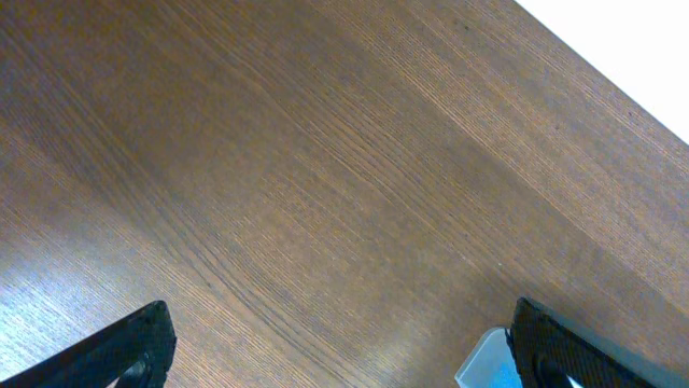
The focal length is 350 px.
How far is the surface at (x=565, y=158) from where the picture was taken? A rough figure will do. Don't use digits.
fourteen inches
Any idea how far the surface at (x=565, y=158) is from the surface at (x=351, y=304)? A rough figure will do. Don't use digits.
ten inches
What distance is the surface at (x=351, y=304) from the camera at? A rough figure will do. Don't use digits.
thirteen inches
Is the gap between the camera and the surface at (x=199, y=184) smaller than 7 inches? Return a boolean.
false
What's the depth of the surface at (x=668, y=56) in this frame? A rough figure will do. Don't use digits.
fourteen inches
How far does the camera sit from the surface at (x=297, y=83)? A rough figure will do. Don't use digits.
fourteen inches
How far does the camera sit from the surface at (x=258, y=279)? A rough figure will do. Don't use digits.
thirteen inches
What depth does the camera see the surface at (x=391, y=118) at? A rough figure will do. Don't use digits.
fourteen inches
